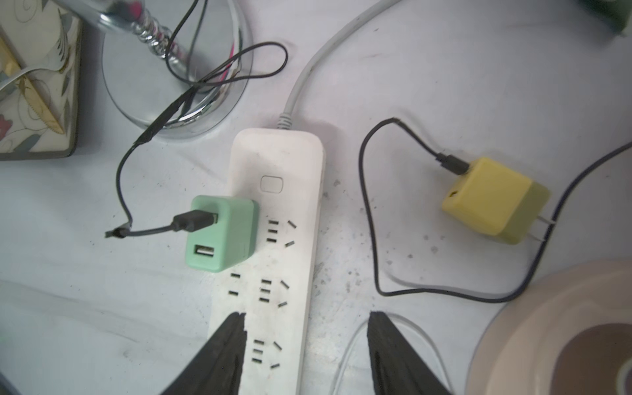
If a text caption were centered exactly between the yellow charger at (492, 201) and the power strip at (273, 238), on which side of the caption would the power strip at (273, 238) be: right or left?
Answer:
left
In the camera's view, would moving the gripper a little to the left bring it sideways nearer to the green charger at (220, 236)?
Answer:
yes
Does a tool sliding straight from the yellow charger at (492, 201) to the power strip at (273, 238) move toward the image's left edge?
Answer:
yes
